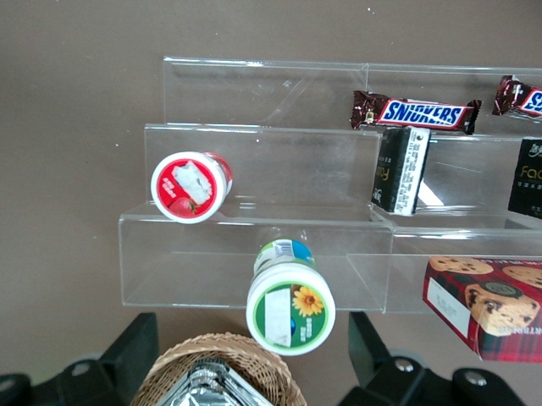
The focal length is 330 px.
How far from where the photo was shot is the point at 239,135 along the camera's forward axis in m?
0.322

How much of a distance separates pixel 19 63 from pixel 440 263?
50.4cm

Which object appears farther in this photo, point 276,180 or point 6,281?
point 6,281

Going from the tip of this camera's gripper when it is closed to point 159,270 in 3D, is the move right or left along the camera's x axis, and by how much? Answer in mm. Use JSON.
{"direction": "left", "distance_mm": 89}

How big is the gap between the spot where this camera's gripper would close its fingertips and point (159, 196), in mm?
132

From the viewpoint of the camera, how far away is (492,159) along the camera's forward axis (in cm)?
39.6

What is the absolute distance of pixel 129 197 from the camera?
41.4 centimetres

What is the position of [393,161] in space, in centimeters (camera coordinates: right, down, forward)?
(10.2, -3.6, 28.0)

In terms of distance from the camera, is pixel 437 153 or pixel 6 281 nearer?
pixel 437 153

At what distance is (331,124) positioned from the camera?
407mm

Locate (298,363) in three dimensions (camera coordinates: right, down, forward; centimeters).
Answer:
(3.3, 22.4, 45.5)

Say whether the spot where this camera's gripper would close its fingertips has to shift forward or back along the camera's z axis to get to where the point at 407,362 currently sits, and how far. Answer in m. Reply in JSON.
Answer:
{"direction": "back", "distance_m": 0.060}

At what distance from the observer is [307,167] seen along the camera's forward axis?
33.2 cm

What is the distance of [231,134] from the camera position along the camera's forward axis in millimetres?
322

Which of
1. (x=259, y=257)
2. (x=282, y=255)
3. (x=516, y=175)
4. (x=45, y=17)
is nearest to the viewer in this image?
(x=282, y=255)

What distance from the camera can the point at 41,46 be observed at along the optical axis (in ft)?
1.258

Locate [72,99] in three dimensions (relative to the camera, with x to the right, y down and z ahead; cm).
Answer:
(-24.7, -12.7, 39.4)

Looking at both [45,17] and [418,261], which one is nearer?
[418,261]

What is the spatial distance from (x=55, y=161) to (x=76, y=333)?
23.5 centimetres

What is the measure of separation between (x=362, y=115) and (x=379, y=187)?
111 millimetres

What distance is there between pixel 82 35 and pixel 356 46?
32.7cm

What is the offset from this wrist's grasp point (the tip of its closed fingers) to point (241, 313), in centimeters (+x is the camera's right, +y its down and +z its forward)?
(-3.5, 9.6, 28.7)

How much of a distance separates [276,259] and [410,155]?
14.4 cm

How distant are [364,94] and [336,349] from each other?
338mm

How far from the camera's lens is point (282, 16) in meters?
0.384

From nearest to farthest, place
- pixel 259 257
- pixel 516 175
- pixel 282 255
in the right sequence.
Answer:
pixel 282 255 → pixel 259 257 → pixel 516 175

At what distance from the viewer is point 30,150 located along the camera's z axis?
40.2cm
